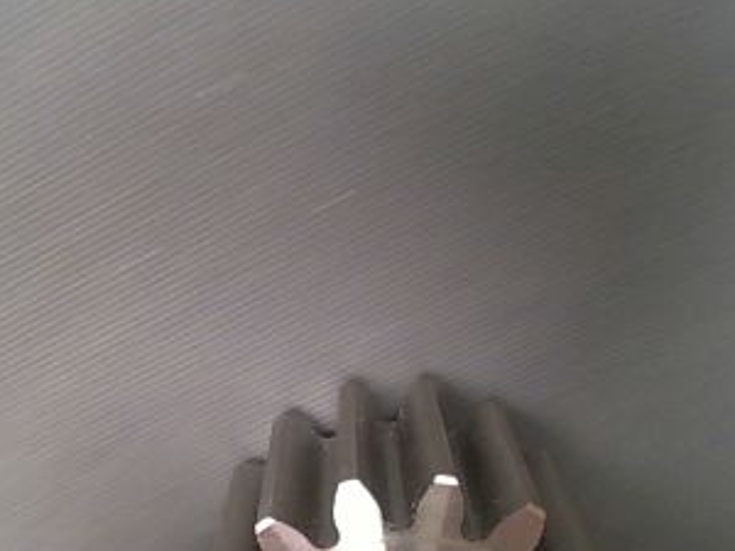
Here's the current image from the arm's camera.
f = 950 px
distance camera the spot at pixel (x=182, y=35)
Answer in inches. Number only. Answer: 3.9
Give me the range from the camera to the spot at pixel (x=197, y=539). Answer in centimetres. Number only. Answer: 11.4
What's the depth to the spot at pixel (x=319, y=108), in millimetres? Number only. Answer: 101
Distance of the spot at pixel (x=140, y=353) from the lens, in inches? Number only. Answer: 4.2
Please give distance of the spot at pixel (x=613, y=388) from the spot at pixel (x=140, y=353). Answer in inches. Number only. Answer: 2.2
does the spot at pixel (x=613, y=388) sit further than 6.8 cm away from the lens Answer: yes
